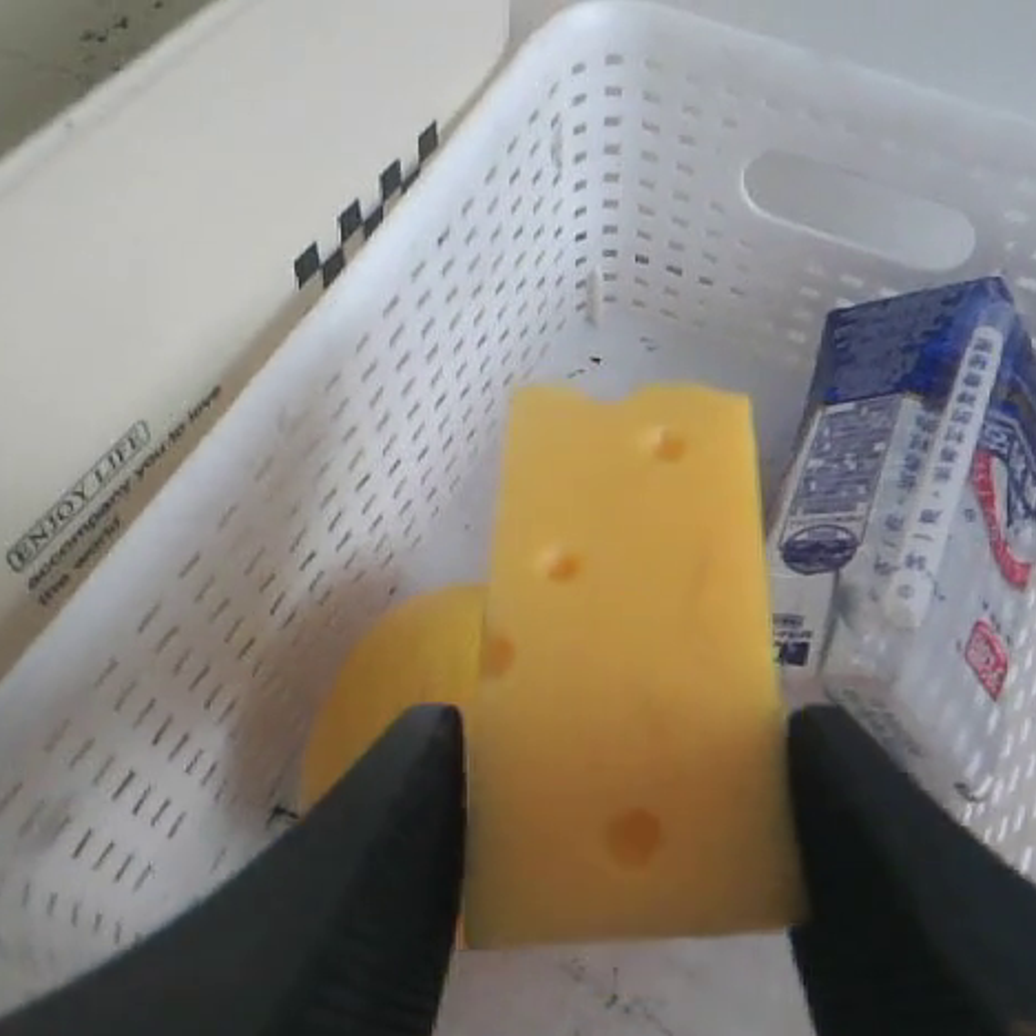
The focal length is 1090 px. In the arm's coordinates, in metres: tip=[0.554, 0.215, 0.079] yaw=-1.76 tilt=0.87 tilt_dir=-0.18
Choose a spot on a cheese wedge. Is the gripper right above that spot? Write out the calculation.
Cheese wedge: at (625, 702)
Going straight down, the gripper lands at: (633, 787)
Offset right in the image: about -0.001 m
Offset up in the image: about 0.005 m
Image right, in the arm's axes = (cos(yaw), sin(yaw)) = (cos(-1.76), sin(-1.76)) = (-0.188, -0.982)
Image up, in the arm's axes = (-sin(yaw), cos(yaw)) = (0.982, -0.188)
Move = offset right * image right + offset up * image up = -0.001 * (-0.188, -0.982) + 0.005 * (0.982, -0.188) = (0.005, 0.000) m
New position = tip + move = (0.554, 0.215) + (0.005, 0.000) = (0.559, 0.215) m
Length of the move = sqrt(0.005^2 + 0.000^2) = 0.005 m
Lined up (within 0.02 m)? 0.005 < 0.02, so yes
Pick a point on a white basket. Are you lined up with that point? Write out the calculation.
White basket: at (472, 328)
Going straight down, the gripper lands at: (633, 787)
Offset right in the image: about -0.033 m
Offset up in the image: about 0.118 m
Image right, in the arm's axes = (cos(yaw), sin(yaw)) = (cos(-1.76), sin(-1.76)) = (-0.188, -0.982)
Image up, in the arm's axes = (-sin(yaw), cos(yaw)) = (0.982, -0.188)
Move = offset right * image right + offset up * image up = -0.033 * (-0.188, -0.982) + 0.118 * (0.982, -0.188) = (0.122, 0.010) m
New position = tip + move = (0.554, 0.215) + (0.122, 0.010) = (0.676, 0.225) m
Length of the move = sqrt(0.122^2 + 0.010^2) = 0.122 m
Lined up (within 0.02 m)? 0.122 >= 0.02, so no
